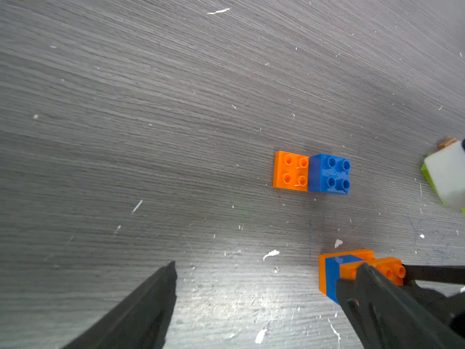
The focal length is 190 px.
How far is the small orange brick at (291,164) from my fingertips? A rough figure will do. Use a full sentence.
From the end effector fingertips to the small orange brick at (291,164) it is 0.11m.
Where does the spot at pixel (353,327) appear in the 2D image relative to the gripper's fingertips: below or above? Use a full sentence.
The spot at pixel (353,327) appears below the gripper's fingertips in the 2D image.
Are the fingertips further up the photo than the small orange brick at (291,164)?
No.
